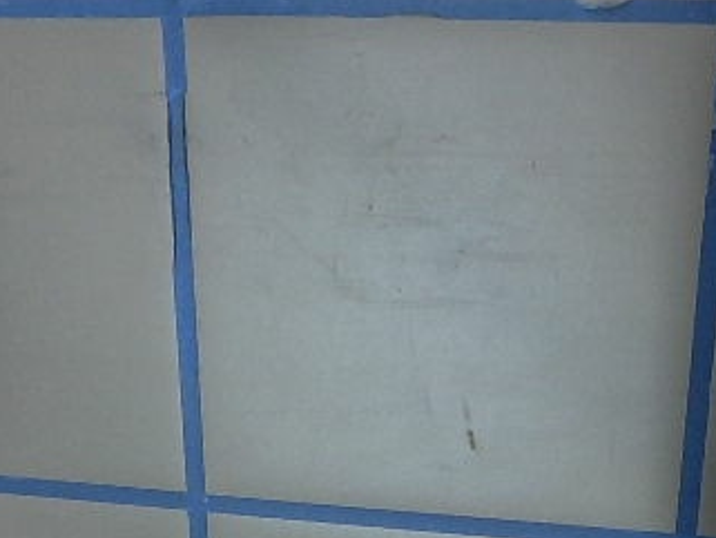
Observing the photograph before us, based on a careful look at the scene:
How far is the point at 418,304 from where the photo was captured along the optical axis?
0.475 m

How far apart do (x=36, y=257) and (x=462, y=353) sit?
209mm

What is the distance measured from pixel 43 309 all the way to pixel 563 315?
0.250 metres

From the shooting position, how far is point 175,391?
20.31 inches

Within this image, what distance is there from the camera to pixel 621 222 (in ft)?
1.454

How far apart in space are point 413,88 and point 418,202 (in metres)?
0.049

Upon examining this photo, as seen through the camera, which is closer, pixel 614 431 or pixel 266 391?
pixel 614 431

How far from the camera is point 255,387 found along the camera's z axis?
505 millimetres

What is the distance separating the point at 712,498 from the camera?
18.11 inches

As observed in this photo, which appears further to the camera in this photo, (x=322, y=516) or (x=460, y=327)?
(x=322, y=516)

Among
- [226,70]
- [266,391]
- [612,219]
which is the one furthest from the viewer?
[266,391]

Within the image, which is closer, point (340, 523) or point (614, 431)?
point (614, 431)

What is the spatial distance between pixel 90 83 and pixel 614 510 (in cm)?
30.8

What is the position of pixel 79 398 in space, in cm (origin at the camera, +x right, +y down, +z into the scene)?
(-13.7, 6.4, 53.0)

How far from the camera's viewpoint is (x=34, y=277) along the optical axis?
1.706 feet

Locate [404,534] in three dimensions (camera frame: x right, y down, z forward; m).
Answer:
(0.023, 0.129, 0.503)

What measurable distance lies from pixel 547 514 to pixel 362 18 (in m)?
0.240

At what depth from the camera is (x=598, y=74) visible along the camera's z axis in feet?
1.419

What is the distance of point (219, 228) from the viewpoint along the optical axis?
491mm

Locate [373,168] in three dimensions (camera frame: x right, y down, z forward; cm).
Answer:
(0.7, -4.4, 46.6)

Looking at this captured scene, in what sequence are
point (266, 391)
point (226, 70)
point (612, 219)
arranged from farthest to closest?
point (266, 391) → point (226, 70) → point (612, 219)

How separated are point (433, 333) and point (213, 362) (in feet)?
0.358

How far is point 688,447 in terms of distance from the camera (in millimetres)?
458
